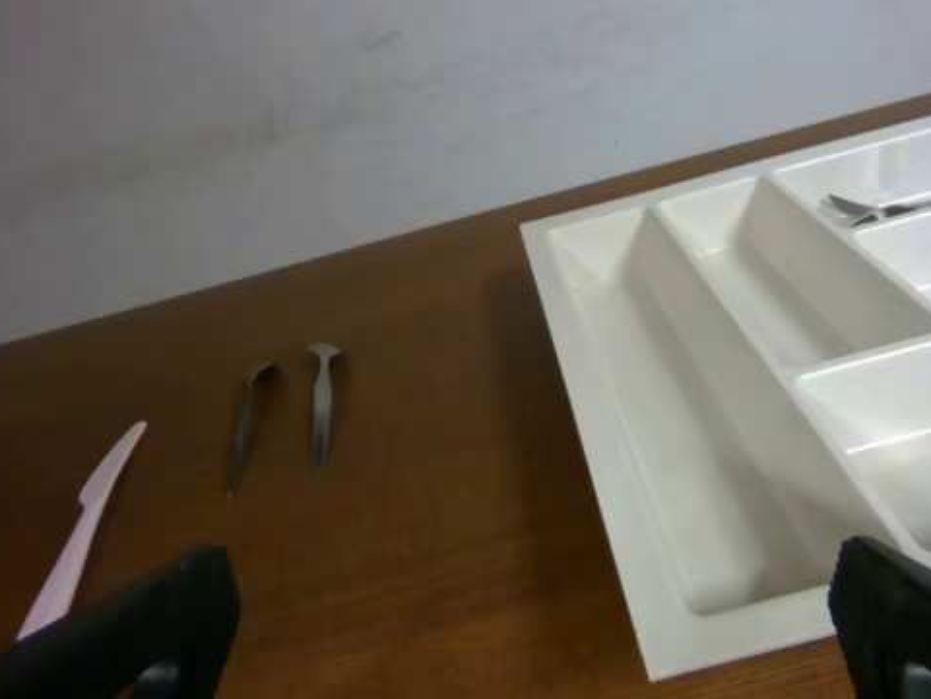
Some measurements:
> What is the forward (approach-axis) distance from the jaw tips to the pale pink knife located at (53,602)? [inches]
6.6in or so.
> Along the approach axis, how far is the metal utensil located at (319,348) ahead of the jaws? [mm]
Roughly 358mm ahead of the tips.
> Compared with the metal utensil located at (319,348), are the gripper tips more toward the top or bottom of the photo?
The gripper tips are closer to the bottom edge than the metal utensil located at (319,348).
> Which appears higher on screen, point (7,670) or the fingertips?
In the image, the fingertips appear higher than point (7,670).
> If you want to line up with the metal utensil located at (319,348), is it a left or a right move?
Easy: left.
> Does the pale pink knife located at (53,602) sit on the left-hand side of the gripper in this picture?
Yes
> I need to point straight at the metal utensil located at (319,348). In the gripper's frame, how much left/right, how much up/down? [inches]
It's 6.6in left and 5.3in down.
